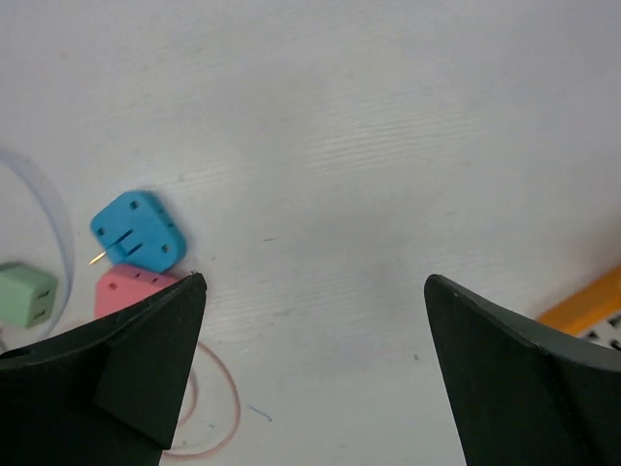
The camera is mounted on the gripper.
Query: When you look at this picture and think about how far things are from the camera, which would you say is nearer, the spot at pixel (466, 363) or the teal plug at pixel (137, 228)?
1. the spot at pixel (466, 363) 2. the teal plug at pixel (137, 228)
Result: 1
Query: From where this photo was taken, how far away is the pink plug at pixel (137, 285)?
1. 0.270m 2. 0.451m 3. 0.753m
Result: 1
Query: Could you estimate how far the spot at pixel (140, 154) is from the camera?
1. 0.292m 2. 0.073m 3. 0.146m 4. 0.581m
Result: 1
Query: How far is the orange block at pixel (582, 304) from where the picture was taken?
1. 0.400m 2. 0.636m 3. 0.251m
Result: 3
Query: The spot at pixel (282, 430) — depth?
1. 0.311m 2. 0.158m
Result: 1
